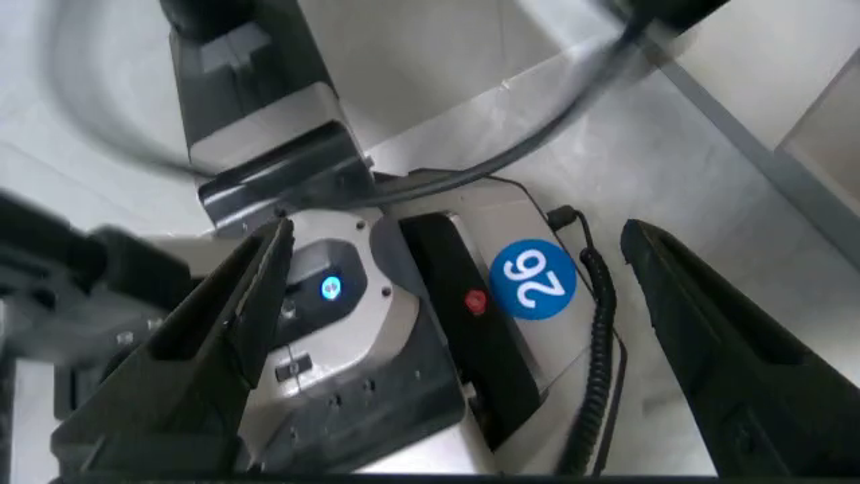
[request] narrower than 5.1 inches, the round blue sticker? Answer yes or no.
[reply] yes
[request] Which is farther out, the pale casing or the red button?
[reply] red button
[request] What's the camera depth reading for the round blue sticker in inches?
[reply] 19.7
